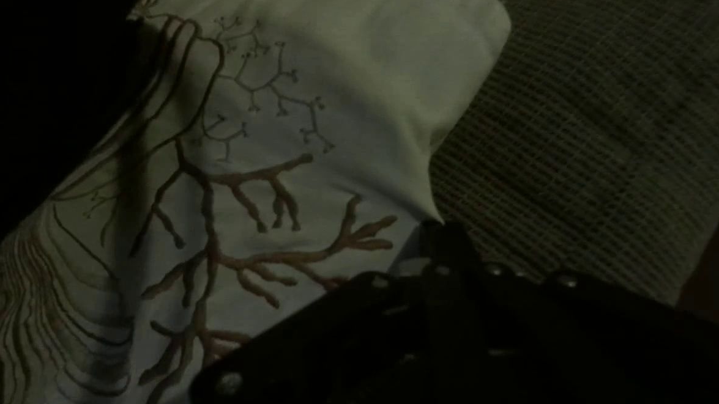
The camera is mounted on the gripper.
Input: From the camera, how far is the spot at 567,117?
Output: It's 23.5 cm away.
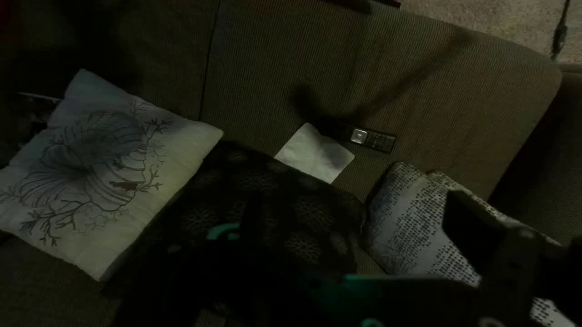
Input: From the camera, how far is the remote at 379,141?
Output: It's 84.9 cm away.
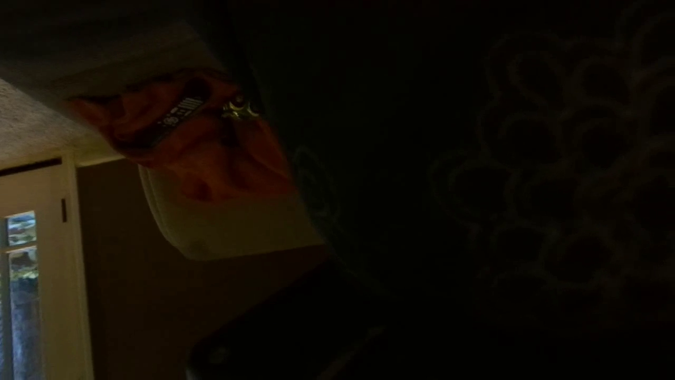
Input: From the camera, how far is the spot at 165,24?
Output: It's 58.9 cm away.
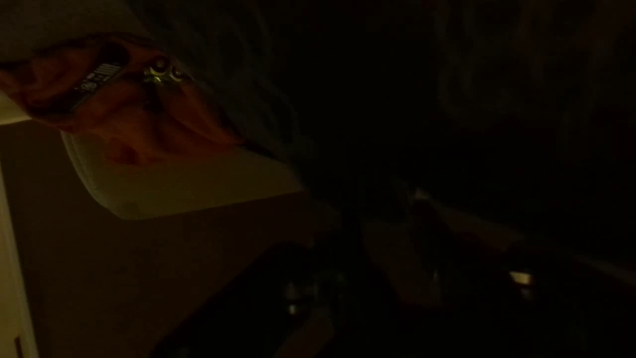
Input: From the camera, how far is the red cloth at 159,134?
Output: It's 80.4 cm away.
